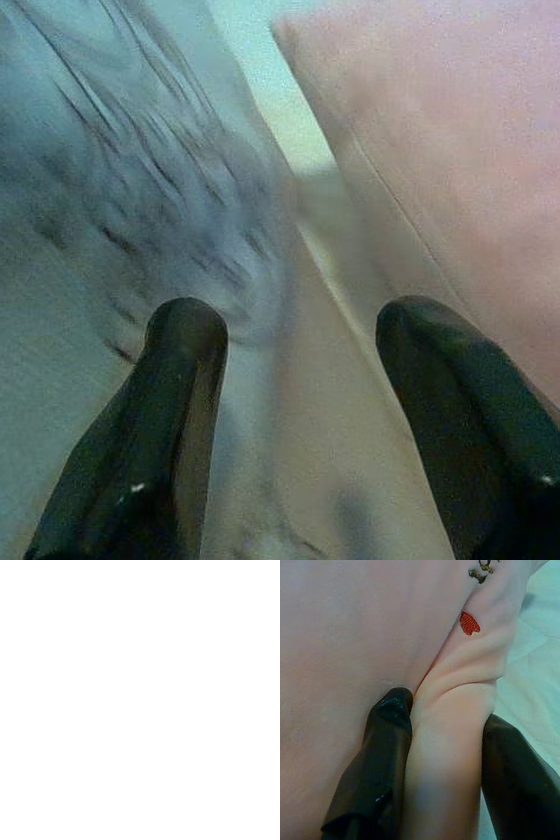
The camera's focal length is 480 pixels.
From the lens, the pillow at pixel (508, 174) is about 19.0 centimetres away.
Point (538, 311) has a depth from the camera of 17.2 centimetres.
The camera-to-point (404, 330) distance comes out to 9.3 centimetres.
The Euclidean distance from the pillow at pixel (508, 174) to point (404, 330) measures 12.8 centimetres.
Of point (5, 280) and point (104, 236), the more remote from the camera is point (104, 236).
